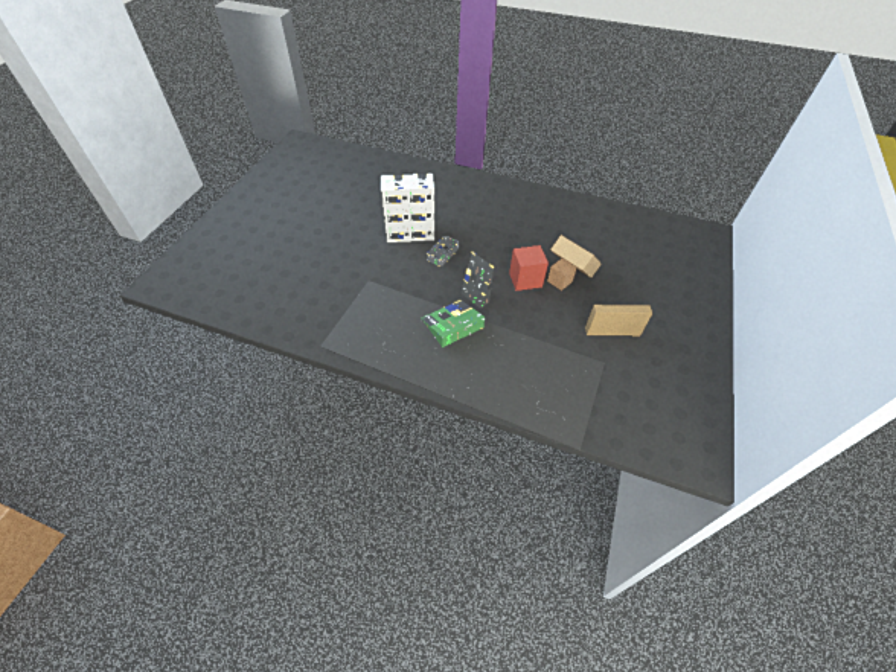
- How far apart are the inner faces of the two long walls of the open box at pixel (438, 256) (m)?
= 0.044
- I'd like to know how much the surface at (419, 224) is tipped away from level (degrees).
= 90
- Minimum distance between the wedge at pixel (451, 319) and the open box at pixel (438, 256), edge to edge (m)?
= 0.127
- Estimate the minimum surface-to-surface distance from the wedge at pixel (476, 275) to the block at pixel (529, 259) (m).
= 0.079
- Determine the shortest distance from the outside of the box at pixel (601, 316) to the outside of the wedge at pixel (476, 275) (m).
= 0.233
